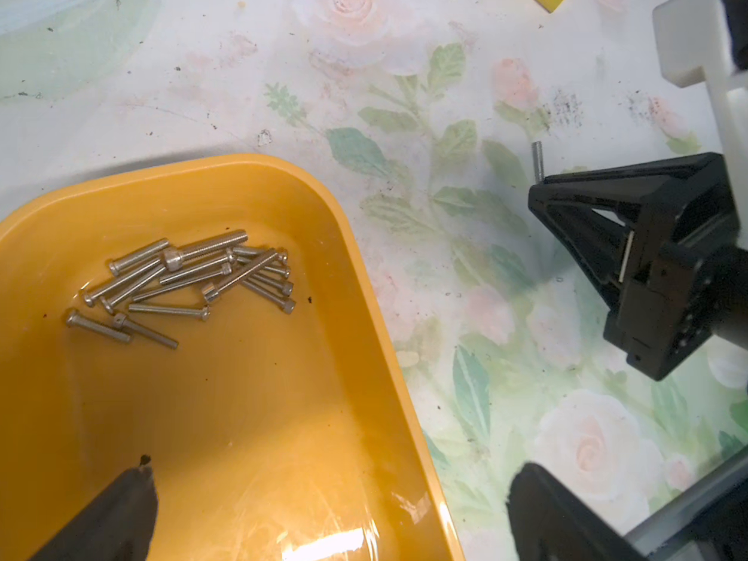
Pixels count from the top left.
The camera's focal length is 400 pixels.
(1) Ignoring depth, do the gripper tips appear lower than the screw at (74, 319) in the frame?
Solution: yes
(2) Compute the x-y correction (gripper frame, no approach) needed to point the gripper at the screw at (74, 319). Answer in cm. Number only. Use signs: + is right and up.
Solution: (-13.4, -4.0)
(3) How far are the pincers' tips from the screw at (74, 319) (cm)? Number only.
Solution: 17.8
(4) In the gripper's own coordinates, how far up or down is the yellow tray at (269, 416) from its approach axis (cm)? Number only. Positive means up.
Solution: -9.4
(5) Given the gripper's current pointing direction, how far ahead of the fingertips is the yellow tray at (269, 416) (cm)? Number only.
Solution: 9.8
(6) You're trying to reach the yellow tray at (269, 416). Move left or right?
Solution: left
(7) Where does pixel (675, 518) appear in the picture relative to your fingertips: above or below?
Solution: below
